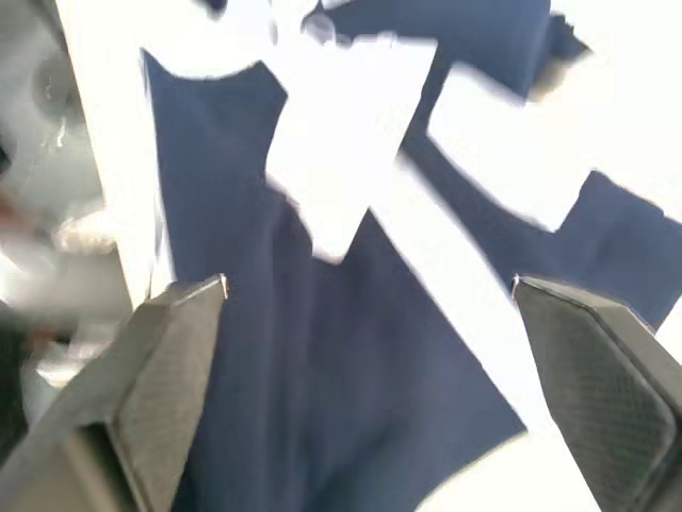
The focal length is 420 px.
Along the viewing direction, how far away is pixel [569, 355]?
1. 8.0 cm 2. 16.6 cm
1
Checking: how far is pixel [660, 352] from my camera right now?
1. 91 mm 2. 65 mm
2
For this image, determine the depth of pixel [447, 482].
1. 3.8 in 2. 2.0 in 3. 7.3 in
3
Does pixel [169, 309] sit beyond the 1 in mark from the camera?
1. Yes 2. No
1
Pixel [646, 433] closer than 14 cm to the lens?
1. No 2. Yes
2
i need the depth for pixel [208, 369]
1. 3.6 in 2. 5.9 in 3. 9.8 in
1
